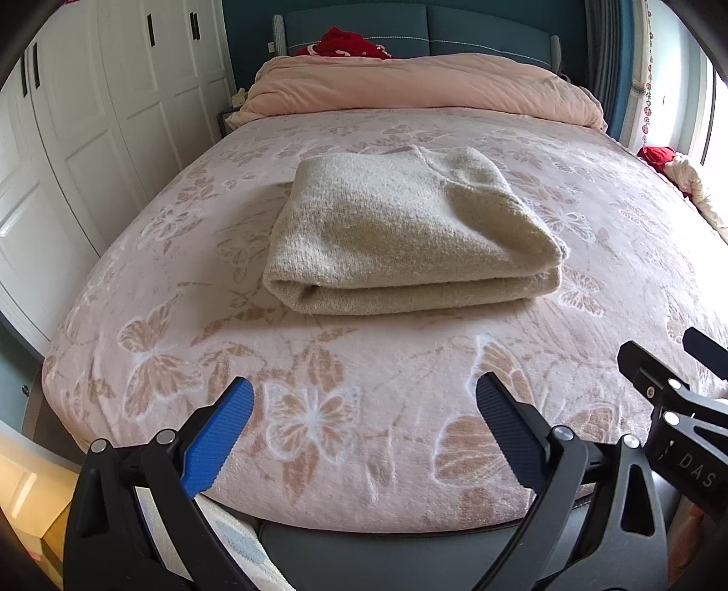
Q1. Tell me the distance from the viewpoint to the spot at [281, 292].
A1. 206 mm

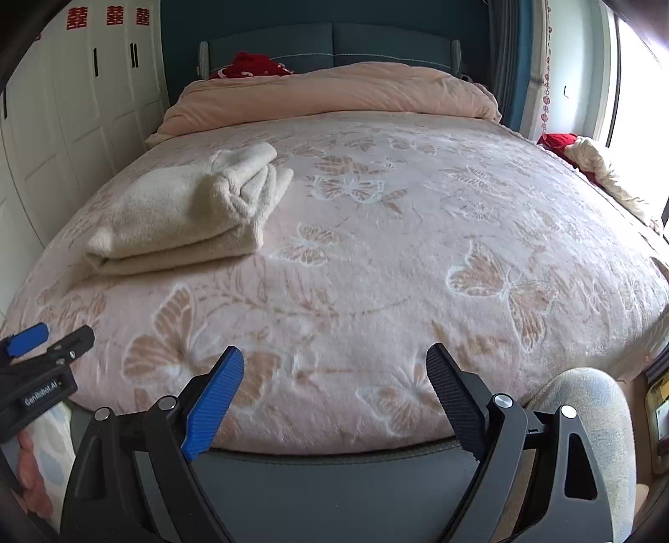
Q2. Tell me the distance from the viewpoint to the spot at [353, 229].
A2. 305 mm

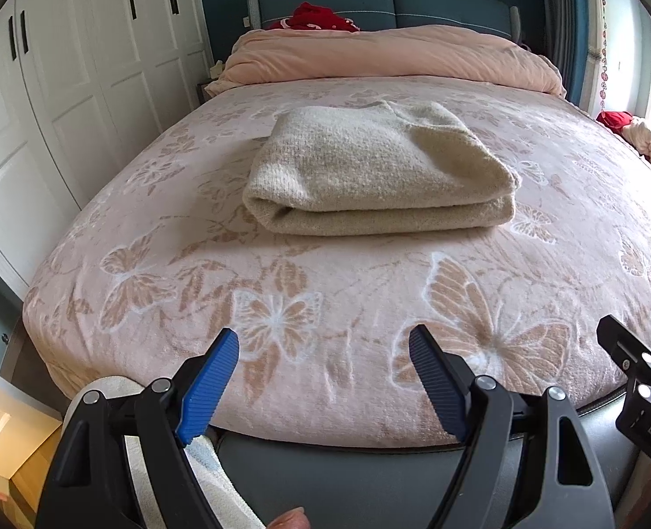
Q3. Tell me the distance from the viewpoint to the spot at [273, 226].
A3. 230 mm

